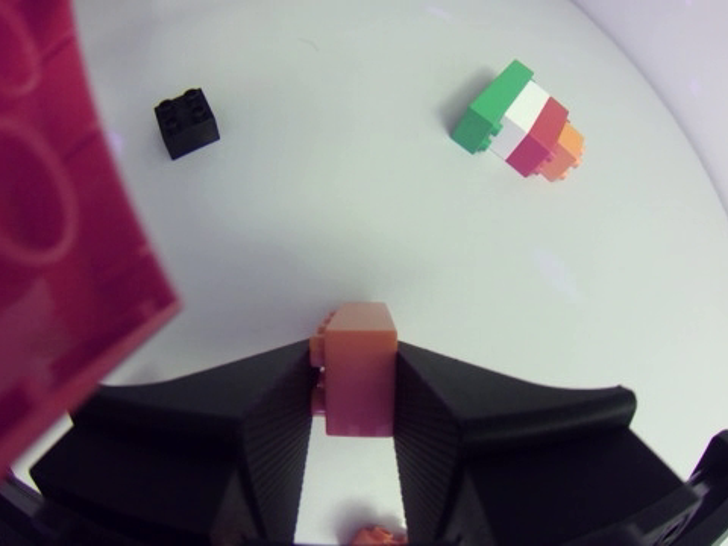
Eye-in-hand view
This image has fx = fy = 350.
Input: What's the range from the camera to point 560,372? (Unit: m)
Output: Somewhere near 0.171 metres.
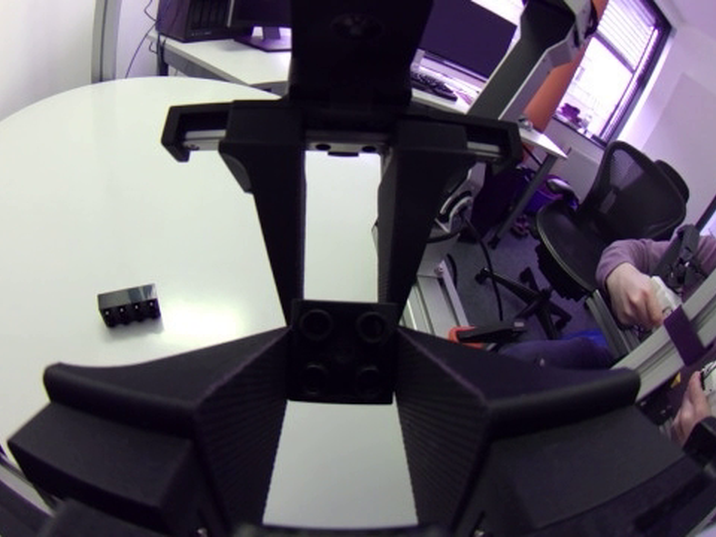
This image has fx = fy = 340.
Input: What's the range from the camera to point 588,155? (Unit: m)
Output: Somewhere near 2.514 metres.
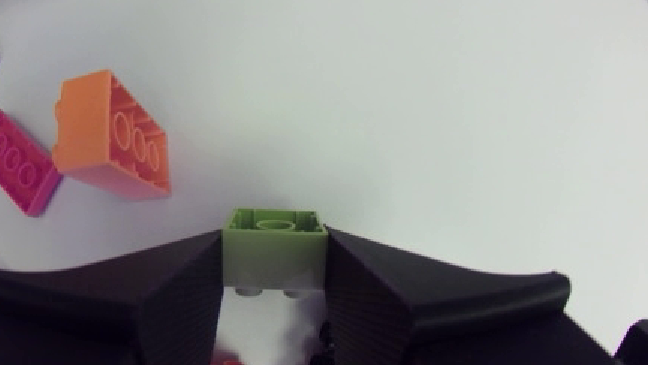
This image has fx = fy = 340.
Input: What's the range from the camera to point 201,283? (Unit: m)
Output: Somewhere near 0.075 metres.
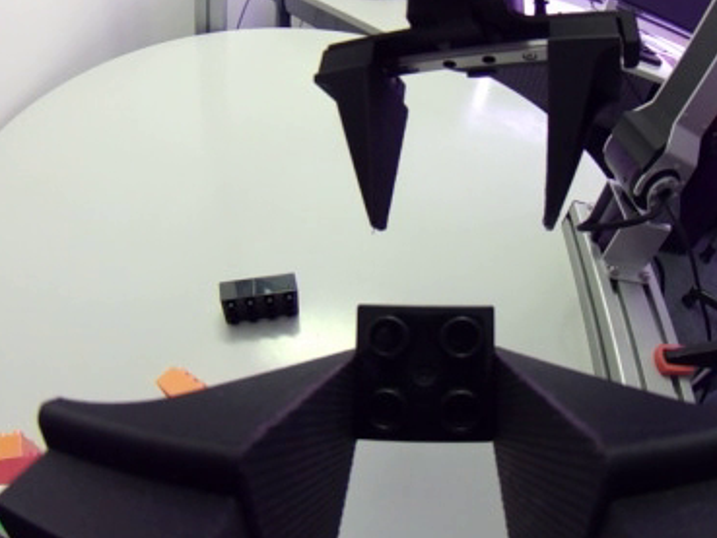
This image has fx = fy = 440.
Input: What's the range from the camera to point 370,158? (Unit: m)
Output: Somewhere near 0.193 metres.
